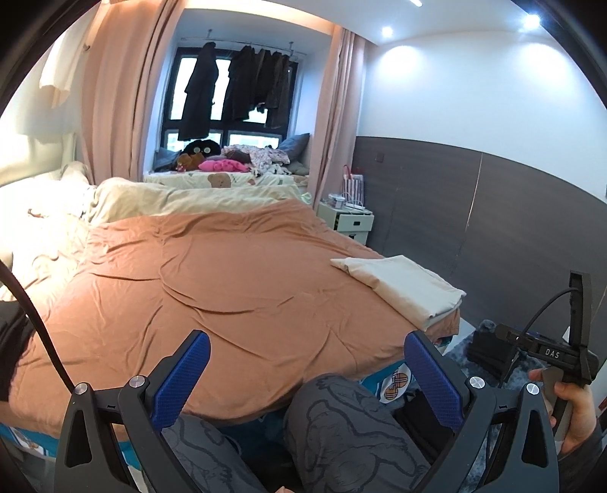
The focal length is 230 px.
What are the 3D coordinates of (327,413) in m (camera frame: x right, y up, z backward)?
(0.031, -0.206, -0.269)

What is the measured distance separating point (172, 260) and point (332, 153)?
1.640m

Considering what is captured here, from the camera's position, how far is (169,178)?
150.7cm

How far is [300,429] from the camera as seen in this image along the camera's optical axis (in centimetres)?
27.3

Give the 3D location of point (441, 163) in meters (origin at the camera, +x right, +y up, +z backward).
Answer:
(0.993, 0.720, -1.366)

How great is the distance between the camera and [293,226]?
1130 mm

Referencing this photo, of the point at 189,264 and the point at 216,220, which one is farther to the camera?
the point at 216,220

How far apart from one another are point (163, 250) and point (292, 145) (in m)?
1.912

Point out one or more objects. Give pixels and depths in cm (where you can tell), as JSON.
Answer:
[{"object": "large orange sheet", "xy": [227, 288], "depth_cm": 62.3}, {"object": "bed", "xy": [429, 333]}]

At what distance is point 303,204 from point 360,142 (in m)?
1.257

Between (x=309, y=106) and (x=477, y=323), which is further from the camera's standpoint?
(x=309, y=106)

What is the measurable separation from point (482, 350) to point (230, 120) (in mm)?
3073

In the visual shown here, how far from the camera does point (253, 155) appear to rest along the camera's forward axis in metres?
1.890

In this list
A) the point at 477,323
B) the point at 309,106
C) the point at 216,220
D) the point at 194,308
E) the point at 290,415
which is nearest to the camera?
the point at 290,415

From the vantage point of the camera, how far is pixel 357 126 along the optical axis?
6.634 ft

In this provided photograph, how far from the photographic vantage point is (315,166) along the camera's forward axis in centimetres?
195.1

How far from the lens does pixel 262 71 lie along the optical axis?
1.674 metres

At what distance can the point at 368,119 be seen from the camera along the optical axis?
1893 mm
